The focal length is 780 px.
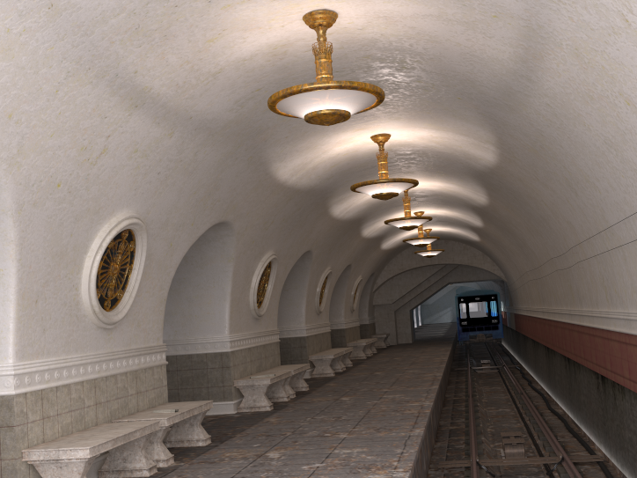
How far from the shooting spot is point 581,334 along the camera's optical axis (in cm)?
1281

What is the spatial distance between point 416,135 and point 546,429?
576 centimetres

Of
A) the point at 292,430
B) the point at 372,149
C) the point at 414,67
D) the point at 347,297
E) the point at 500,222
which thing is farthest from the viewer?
the point at 347,297

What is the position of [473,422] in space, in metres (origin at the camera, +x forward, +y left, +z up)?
(15.53, -3.12, -3.68)

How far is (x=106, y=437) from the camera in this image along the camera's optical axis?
22.7 feet

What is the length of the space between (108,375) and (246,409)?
4.51 m

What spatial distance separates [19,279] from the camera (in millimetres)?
6569

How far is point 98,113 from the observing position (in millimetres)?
6553

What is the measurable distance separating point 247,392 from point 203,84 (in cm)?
631

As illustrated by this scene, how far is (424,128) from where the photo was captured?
11.0m

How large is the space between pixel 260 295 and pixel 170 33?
27.2ft

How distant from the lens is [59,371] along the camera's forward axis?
285 inches

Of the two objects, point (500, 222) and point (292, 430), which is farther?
point (500, 222)

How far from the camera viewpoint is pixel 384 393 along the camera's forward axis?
13.5 m

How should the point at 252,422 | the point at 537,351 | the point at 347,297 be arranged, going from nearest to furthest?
the point at 252,422 → the point at 537,351 → the point at 347,297

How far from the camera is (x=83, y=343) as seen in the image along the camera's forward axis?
7.72 m

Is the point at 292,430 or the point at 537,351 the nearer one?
the point at 292,430

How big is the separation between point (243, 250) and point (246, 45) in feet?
18.7

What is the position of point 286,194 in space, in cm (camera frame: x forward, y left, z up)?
(1259, 51, 71)

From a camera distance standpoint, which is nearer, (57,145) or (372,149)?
(57,145)

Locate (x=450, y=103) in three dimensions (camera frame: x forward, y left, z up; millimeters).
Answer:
(9278, -1575, 1609)

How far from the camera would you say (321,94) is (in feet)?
20.8

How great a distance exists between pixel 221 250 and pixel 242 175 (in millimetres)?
2005
